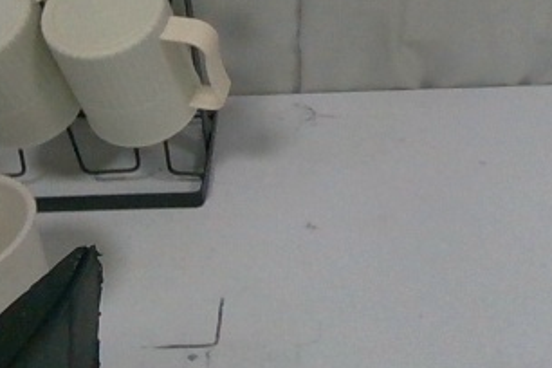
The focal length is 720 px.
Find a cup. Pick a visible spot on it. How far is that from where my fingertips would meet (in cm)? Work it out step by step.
Where the fingertips would meet: pixel (362, 251), depth ≈ 10.0 cm
Cup: pixel (114, 35), depth ≈ 41.2 cm
Forward = object depth − fingertip depth = 41.2 − 10.0 = 31.2 cm
Right of the fingertips ≈ -11.7 cm
Down from the fingertips ≈ -5.4 cm
Total distance = √(forward² + right² + down²) = √(31.2² + (-11.7)² + (-5.4)²) = 33.8 cm
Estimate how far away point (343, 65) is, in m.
0.63
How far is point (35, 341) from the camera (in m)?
0.08
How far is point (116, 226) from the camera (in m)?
0.50
